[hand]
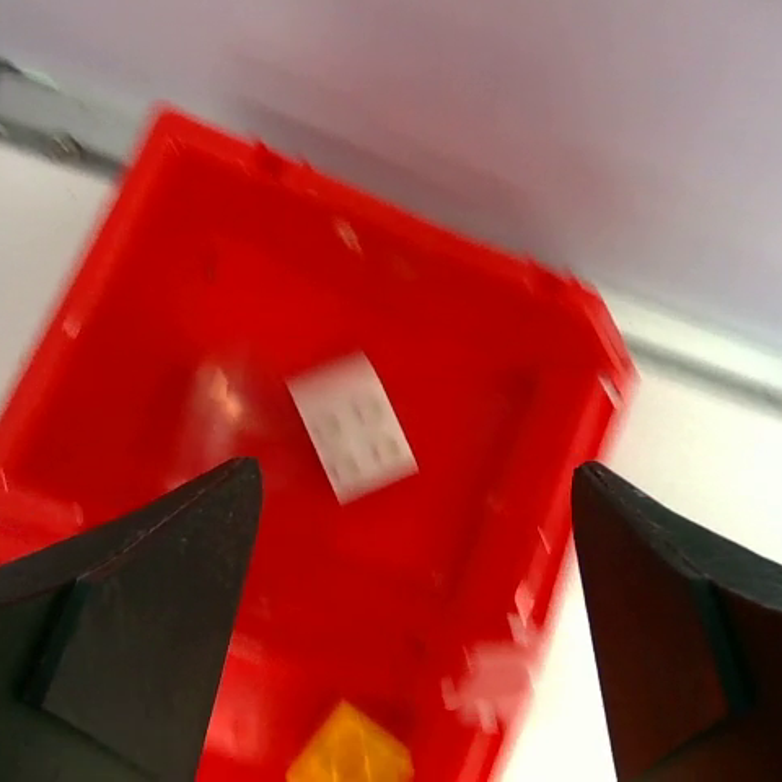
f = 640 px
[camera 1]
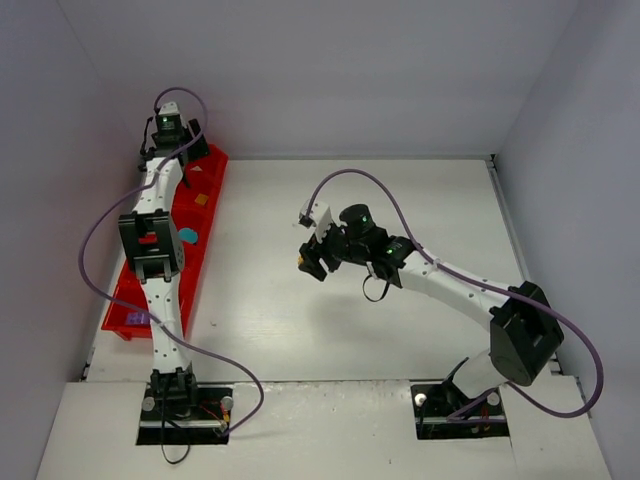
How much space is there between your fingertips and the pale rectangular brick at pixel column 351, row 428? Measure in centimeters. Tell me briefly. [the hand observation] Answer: roughly 9 centimetres
